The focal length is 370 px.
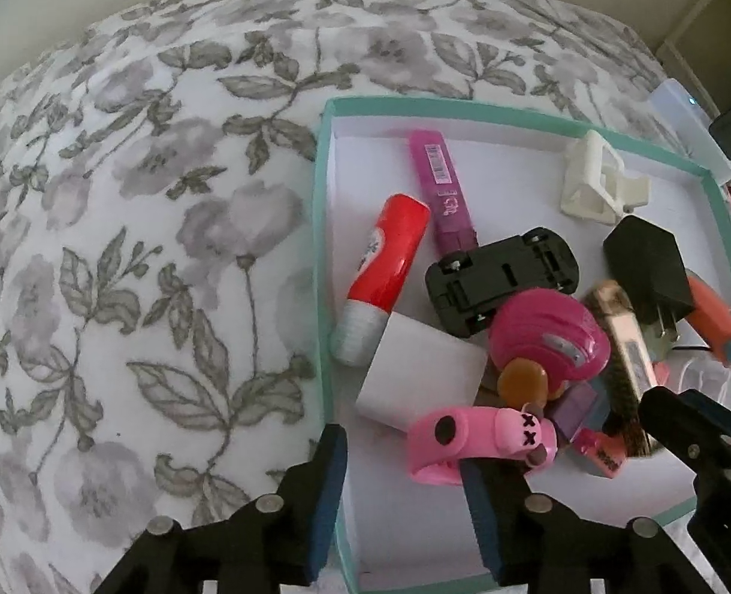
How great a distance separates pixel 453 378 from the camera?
13.2 centimetres

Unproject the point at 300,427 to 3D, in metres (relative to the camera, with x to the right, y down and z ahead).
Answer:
(-0.029, 0.056, 0.153)

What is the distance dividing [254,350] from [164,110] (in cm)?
18.7

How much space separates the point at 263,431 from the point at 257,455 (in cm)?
1.1

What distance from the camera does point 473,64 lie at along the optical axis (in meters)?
0.224

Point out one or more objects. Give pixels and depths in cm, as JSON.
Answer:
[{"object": "pink watch", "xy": [480, 439], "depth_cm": 9.0}]

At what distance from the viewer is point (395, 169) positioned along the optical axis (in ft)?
0.622

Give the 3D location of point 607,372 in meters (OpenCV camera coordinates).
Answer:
(0.109, 0.032, 0.138)

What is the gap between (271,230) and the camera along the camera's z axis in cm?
18.0

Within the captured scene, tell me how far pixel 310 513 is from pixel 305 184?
0.522 ft

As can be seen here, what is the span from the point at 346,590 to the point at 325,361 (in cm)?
10.9

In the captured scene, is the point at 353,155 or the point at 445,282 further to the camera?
the point at 353,155

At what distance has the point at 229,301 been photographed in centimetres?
16.9

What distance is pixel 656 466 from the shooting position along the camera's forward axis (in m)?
0.145

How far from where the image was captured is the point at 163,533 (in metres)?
0.062

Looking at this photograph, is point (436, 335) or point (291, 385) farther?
point (291, 385)

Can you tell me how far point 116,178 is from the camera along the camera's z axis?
7.50 inches
